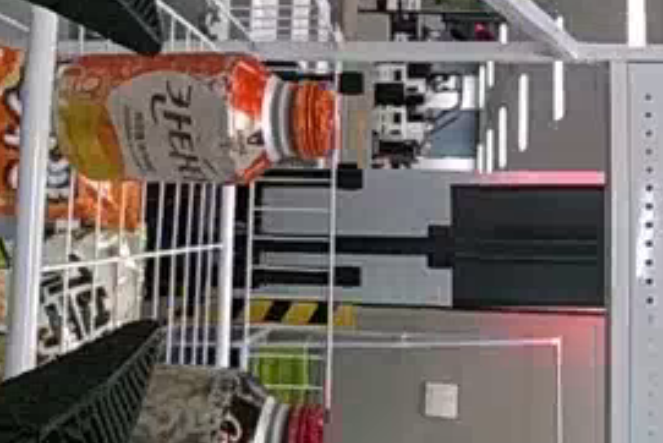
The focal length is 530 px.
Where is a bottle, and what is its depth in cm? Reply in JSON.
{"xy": [172, 118], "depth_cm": 24.8}
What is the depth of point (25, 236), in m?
0.223
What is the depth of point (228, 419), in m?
0.250
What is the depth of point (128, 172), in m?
0.270
